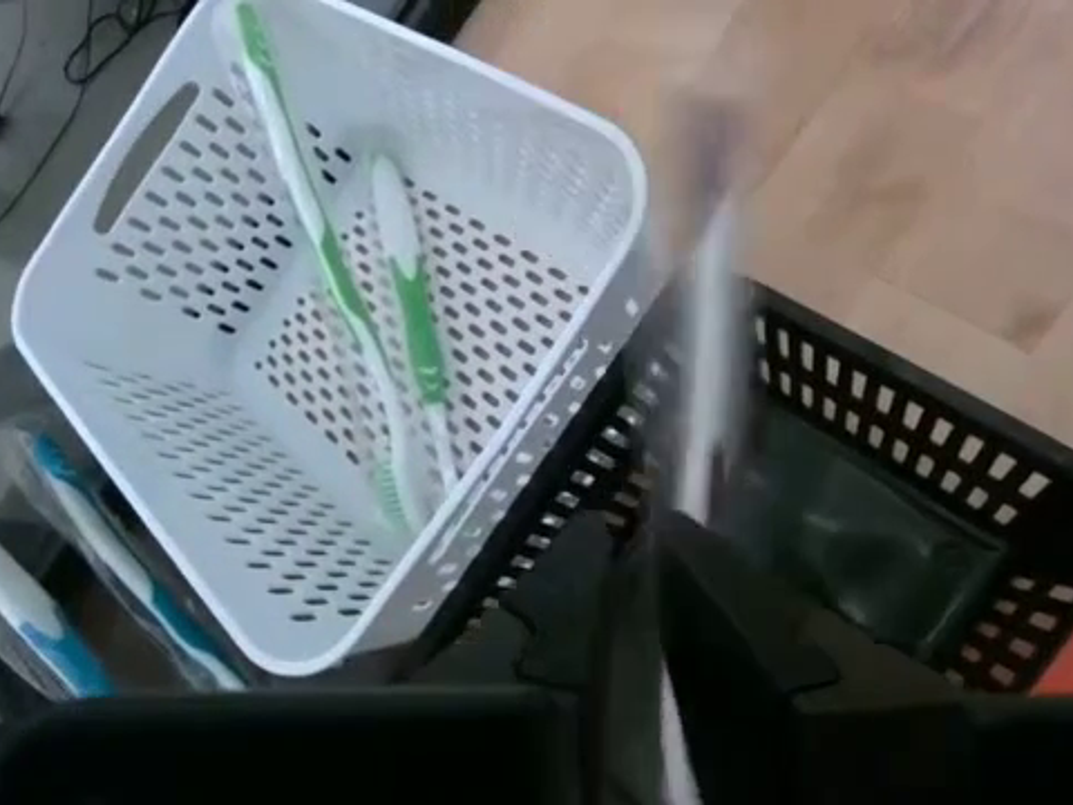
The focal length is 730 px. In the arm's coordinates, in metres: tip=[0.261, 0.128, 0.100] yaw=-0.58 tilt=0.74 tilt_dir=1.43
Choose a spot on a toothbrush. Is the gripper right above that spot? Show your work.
Toothbrush: at (92, 524)
Spot straight below the gripper: (733, 582)
Gap right in the image ≈ -0.218 m
Gap up in the image ≈ 0.024 m
Image right, in the arm's axes = (cos(yaw), sin(yaw)) = (cos(-0.58), sin(-0.58)) = (0.836, -0.548)
Image up, in the arm's axes = (-sin(yaw), cos(yaw)) = (0.548, 0.836)
Move = gap right × image right + gap up × image up = -0.218 × (0.836, -0.548) + 0.024 × (0.548, 0.836) = (-0.169, 0.140) m
New position = tip + move = (0.261, 0.128) + (-0.169, 0.140) = (0.092, 0.268) m
Length of the move = √((-0.169)² + 0.140²) = 0.219 m
Lined up (within 0.02 m)? 0.219 ≥ 0.02, so no
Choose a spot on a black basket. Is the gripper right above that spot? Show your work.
Black basket: at (966, 459)
Spot straight below the gripper: (733, 582)
Gap right in the image ≈ 0.060 m
Gap up in the image ≈ 0.024 m
Image right, in the arm's axes = (cos(yaw), sin(yaw)) = (cos(-0.58), sin(-0.58)) = (0.836, -0.548)
Image up, in the arm's axes = (-sin(yaw), cos(yaw)) = (0.548, 0.836)
Move = gap right × image right + gap up × image up = 0.060 × (0.836, -0.548) + 0.024 × (0.548, 0.836) = (0.063, -0.013) m
New position = tip + move = (0.261, 0.128) + (0.063, -0.013) = (0.324, 0.115) m
Length of the move = √(0.063² + (-0.013)²) = 0.064 m
Lined up (within 0.02 m)? 0.064 ≥ 0.02, so no
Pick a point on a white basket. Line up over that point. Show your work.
White basket: at (182, 336)
Spot straight below the gripper: (733, 582)
Gap right in the image ≈ -0.206 m
Gap up in the image ≈ 0.102 m
Image right, in the arm's axes = (cos(yaw), sin(yaw)) = (cos(-0.58), sin(-0.58)) = (0.836, -0.548)
Image up, in the arm's axes = (-sin(yaw), cos(yaw)) = (0.548, 0.836)
Move = gap right × image right + gap up × image up = -0.206 × (0.836, -0.548) + 0.102 × (0.548, 0.836) = (-0.116, 0.198) m
New position = tip + move = (0.261, 0.128) + (-0.116, 0.198) = (0.145, 0.326) m
Length of the move = √((-0.116)² + 0.198²) = 0.229 m
Lined up to begin with (within 0.02 m)? 0.229 ≥ 0.02, so no
